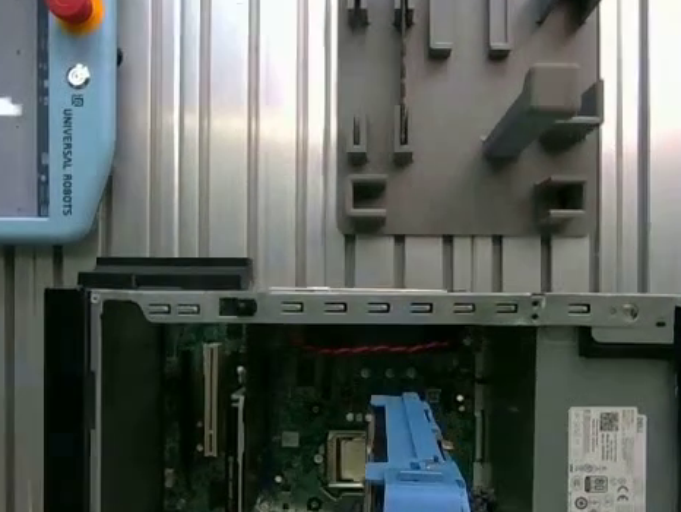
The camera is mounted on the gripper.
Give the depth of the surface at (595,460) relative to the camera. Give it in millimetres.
About 297 millimetres
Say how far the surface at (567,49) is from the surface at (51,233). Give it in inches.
About 16.7 inches
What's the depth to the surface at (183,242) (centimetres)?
About 47.5 centimetres
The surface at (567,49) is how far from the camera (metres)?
About 0.465 metres
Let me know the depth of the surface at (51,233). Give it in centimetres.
About 44.5 centimetres
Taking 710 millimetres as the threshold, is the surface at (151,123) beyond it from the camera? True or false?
False
